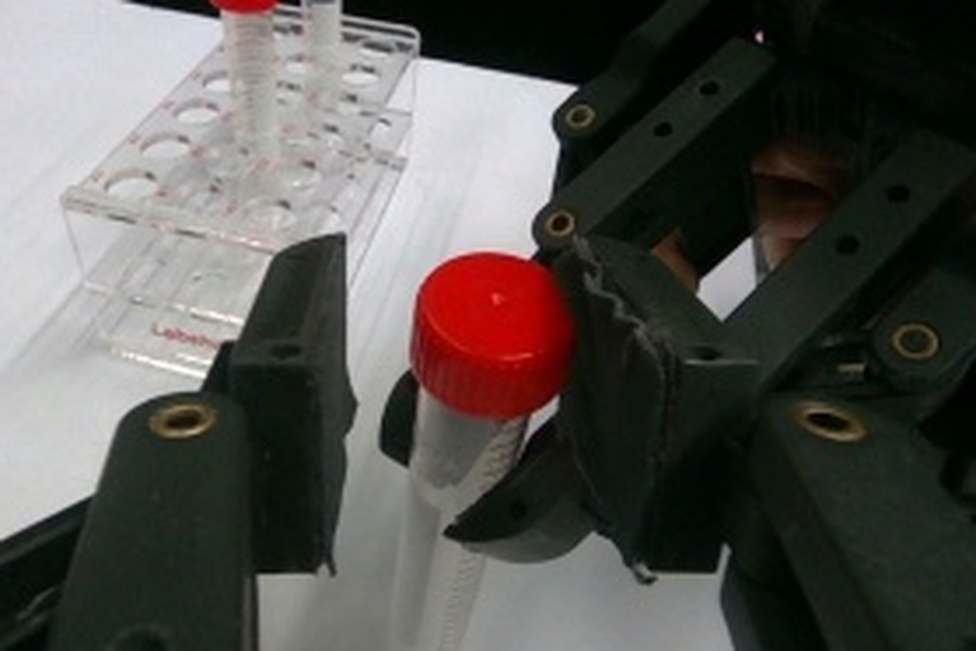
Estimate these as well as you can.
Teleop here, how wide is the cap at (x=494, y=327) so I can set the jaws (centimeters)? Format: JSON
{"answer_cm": 2.0}
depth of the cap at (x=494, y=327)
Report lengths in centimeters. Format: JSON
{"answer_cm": 9.6}
